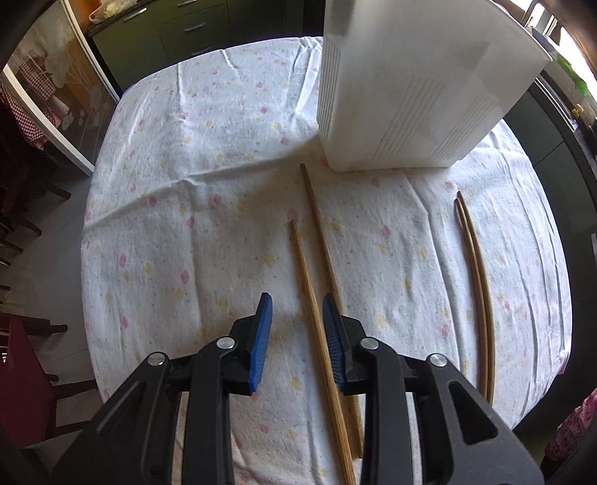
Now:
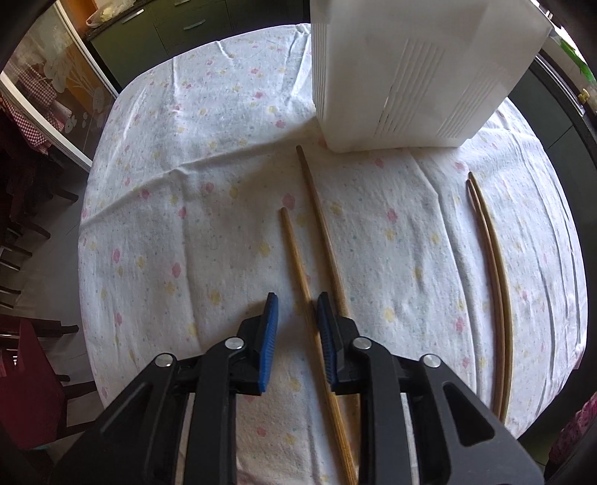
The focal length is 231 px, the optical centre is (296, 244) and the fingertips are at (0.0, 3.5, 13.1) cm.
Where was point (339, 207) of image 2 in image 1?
[338, 224]
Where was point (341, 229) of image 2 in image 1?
[340, 243]
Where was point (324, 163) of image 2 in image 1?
[325, 181]
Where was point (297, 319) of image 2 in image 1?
[300, 323]
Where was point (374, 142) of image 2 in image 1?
[372, 163]
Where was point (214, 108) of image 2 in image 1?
[220, 120]
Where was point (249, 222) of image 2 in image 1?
[255, 234]
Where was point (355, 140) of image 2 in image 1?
[355, 161]
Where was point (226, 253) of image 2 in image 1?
[234, 262]
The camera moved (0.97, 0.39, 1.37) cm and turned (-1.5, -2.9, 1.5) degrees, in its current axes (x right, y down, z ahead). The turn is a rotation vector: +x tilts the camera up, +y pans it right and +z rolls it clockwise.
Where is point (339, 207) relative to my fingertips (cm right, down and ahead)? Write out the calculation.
In image 1: (338, 224)
Lens distortion: small
Corrected for the turn = (338, 224) rotated by (1.5, 2.9, -1.5) degrees = (350, 216)
Shift in x = 350 - 339 = 11 px
Pixels from centre = 350 - 296 = 54 px
Depth = (focal length * move right - pixels from centre * move ahead) / shift = (231 * 0.97 - 54 * 1.37) / 11 = (224.07 - 73.98) / 11 = 150.09 / 11 = 13.6 cm
Right of the camera = (x - centre x) * depth / focal length = (339 - 296) * 13.6 / 231 = 2.5 cm
Down from the camera = (y - centre y) * depth / focal length = (207 - 244) * 13.6 / 231 = -2.2 cm
Offset = (right, down, depth) - fingertips = (2.5, -2.2, 13.6) - (0.0, 3.5, 13.1) = (2.5, -5.7, 0.5) cm
Would the fingertips close on that exact spot? no
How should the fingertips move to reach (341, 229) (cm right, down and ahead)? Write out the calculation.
In image 1: (340, 243)
Lens distortion: small
Corrected for the turn = (340, 243) rotated by (1.5, 2.9, -1.5) degrees = (352, 236)
Shift in x = 352 - 341 = 11 px
Pixels from centre = 352 - 296 = 56 px
Depth = (focal length * move right - pixels from centre * move ahead) / shift = (231 * 0.97 - 56 * 1.37) / 11 = (224.07 - 76.72) / 11 = 147.35 / 11 = 13.4 cm
Right of the camera = (x - centre x) * depth / focal length = (341 - 296) * 13.4 / 231 = 2.6 cm
Down from the camera = (y - centre y) * depth / focal length = (229 - 244) * 13.4 / 231 = -0.9 cm
Offset = (right, down, depth) - fingertips = (2.6, -0.9, 13.4) - (0.0, 3.5, 13.1) = (2.6, -4.4, 0.3) cm
Would the fingertips close on that exact spot? no
